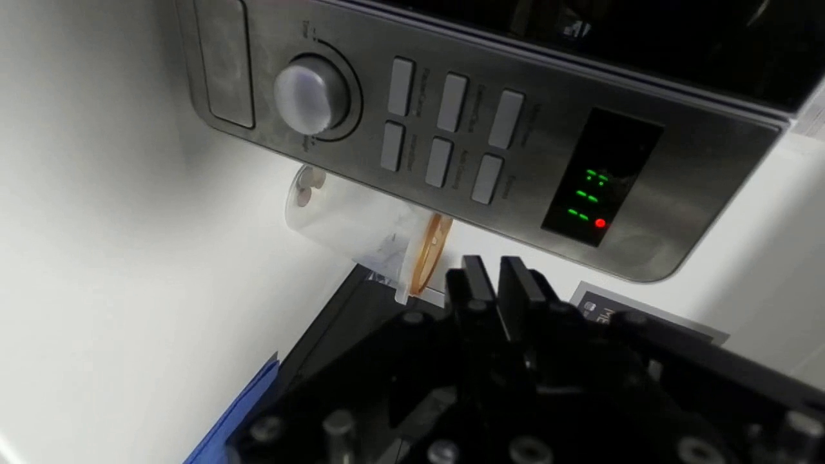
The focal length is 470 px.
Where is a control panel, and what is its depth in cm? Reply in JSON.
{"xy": [476, 146], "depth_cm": 19.1}
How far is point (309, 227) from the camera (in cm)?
47.3
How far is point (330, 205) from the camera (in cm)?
47.1
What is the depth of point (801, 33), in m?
0.133
